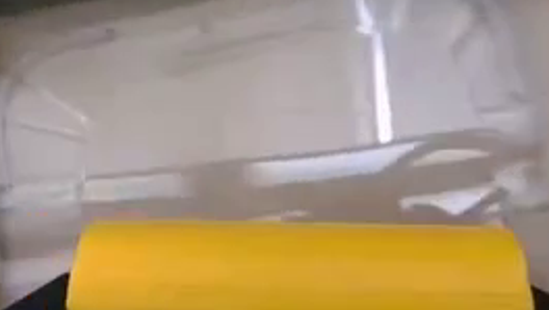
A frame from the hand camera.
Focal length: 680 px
Query: By how much does the camera's distance to the point at x=252, y=44 exceed its distance to the point at x=431, y=242?
a. 2.3 cm b. 8.2 cm c. 15.6 cm d. 4.3 cm
Result: b
Query: How far is it from the point at x=256, y=192 over to the point at x=225, y=196? Answer in centimetres.
Result: 0.8 cm
Query: How far is the point at x=269, y=265 to the point at x=252, y=44?
a. 9.6 cm b. 15.6 cm c. 25.3 cm
Result: a
Query: Please report the distance between the lens and the point at x=225, y=196.
a. 53.1 cm b. 25.1 cm c. 36.5 cm d. 17.2 cm
Result: d
Query: Is it the point at x=269, y=265 or the point at x=256, y=192 that's closer to the camera?
a. the point at x=269, y=265 b. the point at x=256, y=192
Result: a
Query: Give me the range from the camera to the point at x=431, y=236.
a. 9.5 cm b. 18.4 cm
Result: a
